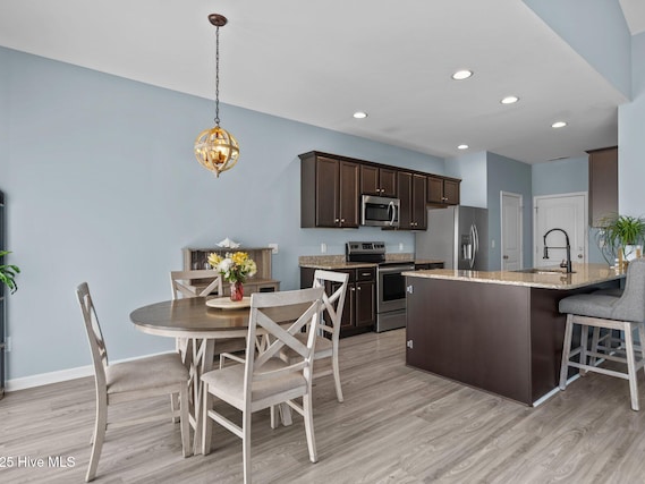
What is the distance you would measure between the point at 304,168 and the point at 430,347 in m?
2.68

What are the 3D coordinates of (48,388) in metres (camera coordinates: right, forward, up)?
(-2.24, 3.17, -1.20)

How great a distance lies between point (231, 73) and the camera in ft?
11.4

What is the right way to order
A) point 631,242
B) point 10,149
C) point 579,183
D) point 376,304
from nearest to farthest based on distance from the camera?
point 10,149
point 631,242
point 376,304
point 579,183

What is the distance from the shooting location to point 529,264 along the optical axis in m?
7.14

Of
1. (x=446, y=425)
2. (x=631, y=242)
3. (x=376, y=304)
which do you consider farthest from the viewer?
(x=376, y=304)

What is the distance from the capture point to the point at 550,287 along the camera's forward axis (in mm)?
2458

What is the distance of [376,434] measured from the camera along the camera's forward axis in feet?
7.66

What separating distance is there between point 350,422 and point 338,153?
3.65 m

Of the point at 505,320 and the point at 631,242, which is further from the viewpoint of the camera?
the point at 631,242

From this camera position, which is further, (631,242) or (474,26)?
(631,242)

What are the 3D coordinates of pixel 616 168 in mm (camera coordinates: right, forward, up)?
(3860, 4841, 968)

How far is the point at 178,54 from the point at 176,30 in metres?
0.39

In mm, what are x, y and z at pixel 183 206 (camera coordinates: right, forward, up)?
(-1434, 3953, 364)

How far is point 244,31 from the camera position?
2.77 m

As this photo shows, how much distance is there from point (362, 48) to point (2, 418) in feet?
12.1

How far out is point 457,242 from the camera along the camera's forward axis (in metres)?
5.62

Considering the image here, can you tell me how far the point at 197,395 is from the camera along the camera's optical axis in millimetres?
2295

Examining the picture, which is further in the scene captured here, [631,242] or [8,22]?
[631,242]

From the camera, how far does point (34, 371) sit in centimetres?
322

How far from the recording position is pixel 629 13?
3.80m

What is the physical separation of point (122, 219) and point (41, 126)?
968 mm

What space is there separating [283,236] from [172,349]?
5.77ft
